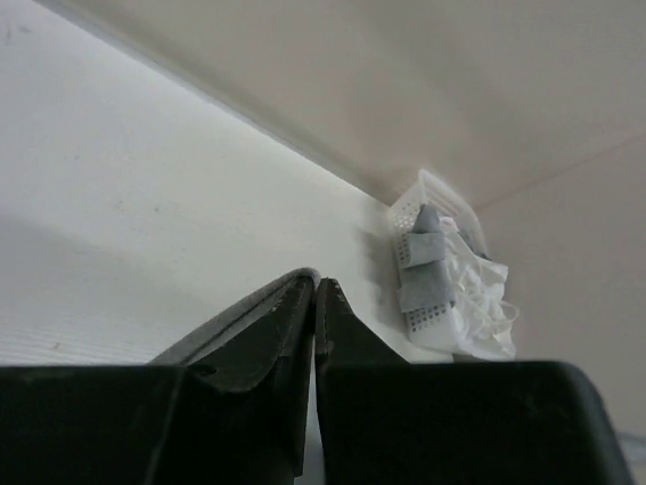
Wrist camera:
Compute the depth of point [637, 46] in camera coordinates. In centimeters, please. Around 62.0 cm
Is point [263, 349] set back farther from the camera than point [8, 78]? No
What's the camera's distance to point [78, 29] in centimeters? Around 50.0 cm
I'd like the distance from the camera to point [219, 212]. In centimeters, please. Around 55.5 cm
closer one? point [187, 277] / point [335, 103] Point [187, 277]
